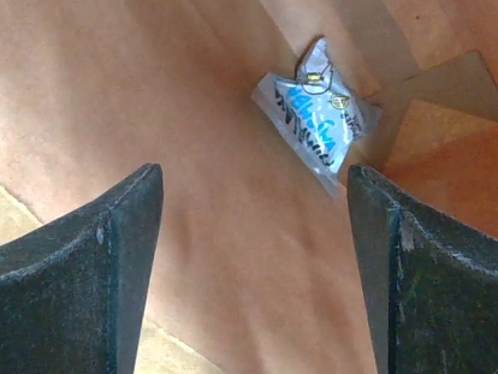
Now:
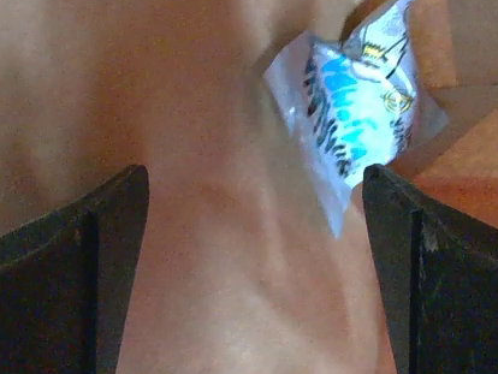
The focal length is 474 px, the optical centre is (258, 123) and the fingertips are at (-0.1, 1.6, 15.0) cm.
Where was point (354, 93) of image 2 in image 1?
[312, 106]
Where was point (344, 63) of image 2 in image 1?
[298, 87]
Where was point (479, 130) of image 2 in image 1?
[409, 116]
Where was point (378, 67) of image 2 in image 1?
[320, 85]
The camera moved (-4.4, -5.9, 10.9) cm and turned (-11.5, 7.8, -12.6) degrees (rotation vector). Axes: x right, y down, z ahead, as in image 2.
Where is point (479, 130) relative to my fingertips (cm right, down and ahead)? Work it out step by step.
Match in image 1: (409, 116)
Lens distortion: small
Corrected for the turn = (409, 116) rotated by (11.5, -7.8, 12.6) degrees = (351, 48)
Shift in x = 351 - 479 = -128 px
Pixels from centre = 351 - 258 = 93 px
Depth = (focal length * move right - pixels from centre * move ahead) / shift = (474 * (-4.4) - 93 * 10.9) / (-128) = (-2085.6 - 1013.7) / (-128) = -3099.3 / (-128) = 24.2 cm
Right of the camera = (x - centre x) * depth / focal length = (479 - 258) * 24.2 / 474 = 11.3 cm
Down from the camera = (y - centre y) * depth / focal length = (130 - 123) * 24.2 / 474 = 0.4 cm
Offset = (right, down, depth) - fingertips = (11.3, 0.4, 24.2) - (-0.1, 1.6, 15.0) = (11.4, -1.2, 9.2) cm
Between the fingers? no
